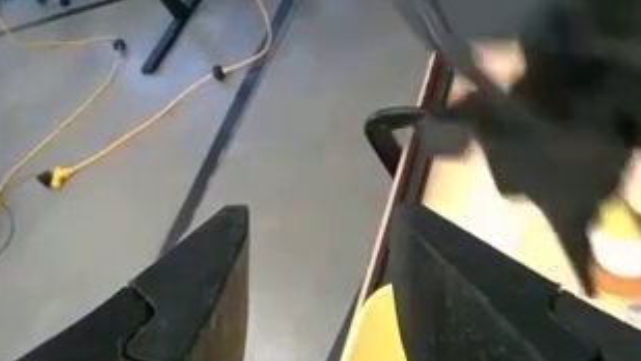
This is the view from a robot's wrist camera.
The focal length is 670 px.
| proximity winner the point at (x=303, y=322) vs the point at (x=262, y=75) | point at (x=303, y=322) |
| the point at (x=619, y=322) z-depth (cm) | 7 |
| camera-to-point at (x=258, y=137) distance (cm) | 233 |
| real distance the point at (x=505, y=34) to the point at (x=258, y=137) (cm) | 212 |
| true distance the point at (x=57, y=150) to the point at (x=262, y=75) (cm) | 108 |
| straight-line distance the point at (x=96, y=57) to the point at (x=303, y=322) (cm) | 227 |
